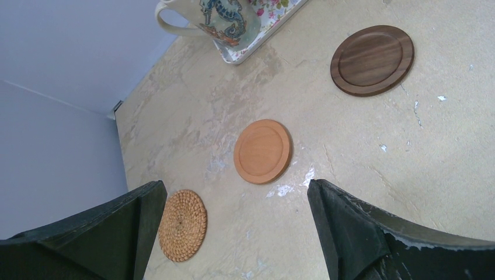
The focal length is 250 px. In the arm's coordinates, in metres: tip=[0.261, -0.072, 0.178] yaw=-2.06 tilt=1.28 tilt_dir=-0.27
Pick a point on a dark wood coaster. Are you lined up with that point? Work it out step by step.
Dark wood coaster: pixel (373, 56)
Where the gripper would land if lowered straight down: (329, 211)
Offset right in the image: about 0.075 m
Offset up in the image: about 0.168 m
Image right, in the arm's axes = (cos(yaw), sin(yaw)) = (cos(-2.06), sin(-2.06)) = (-0.470, -0.883)
Image up, in the arm's axes = (-sin(yaw), cos(yaw)) = (0.883, -0.470)
Move = offset right * image right + offset up * image up = 0.075 * (-0.470, -0.883) + 0.168 * (0.883, -0.470) = (0.113, -0.145) m
New position = tip + move = (0.261, -0.072) + (0.113, -0.145) = (0.374, -0.217) m
Length of the move = sqrt(0.113^2 + (-0.145)^2) = 0.184 m
Lined up (within 0.02 m)? 0.184 >= 0.02, so no
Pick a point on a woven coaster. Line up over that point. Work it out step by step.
Woven coaster: pixel (182, 224)
Where the gripper would land if lowered straight down: (329, 211)
Offset right in the image: about -0.228 m
Offset up in the image: about -0.007 m
Image right, in the arm's axes = (cos(yaw), sin(yaw)) = (cos(-2.06), sin(-2.06)) = (-0.470, -0.883)
Image up, in the arm's axes = (-sin(yaw), cos(yaw)) = (0.883, -0.470)
Move = offset right * image right + offset up * image up = -0.228 * (-0.470, -0.883) + (-0.007) * (0.883, -0.470) = (0.101, 0.205) m
New position = tip + move = (0.261, -0.072) + (0.101, 0.205) = (0.362, 0.133) m
Length of the move = sqrt(0.101^2 + 0.205^2) = 0.229 m
Lined up to begin with (within 0.02 m)? 0.229 >= 0.02, so no
